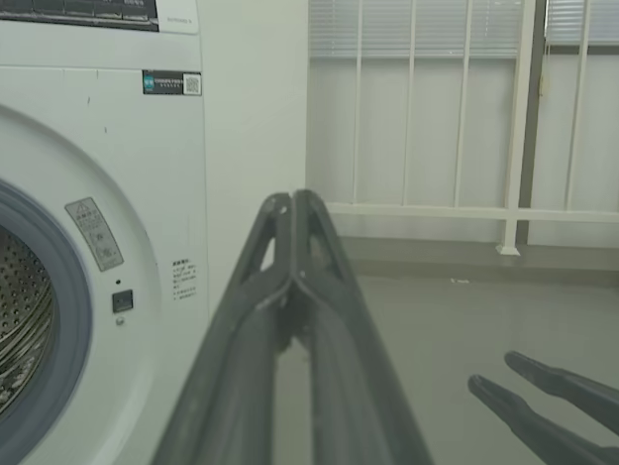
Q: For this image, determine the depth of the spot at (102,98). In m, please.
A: The camera is 0.45 meters from the spot at (102,98).
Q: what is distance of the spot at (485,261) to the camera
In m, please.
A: It's about 1.83 meters away.
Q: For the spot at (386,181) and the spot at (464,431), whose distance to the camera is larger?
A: The spot at (386,181) is further away.
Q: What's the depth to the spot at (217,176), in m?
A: About 1.23 meters from the camera.
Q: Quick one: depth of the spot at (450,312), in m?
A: Roughly 1.59 meters from the viewpoint.
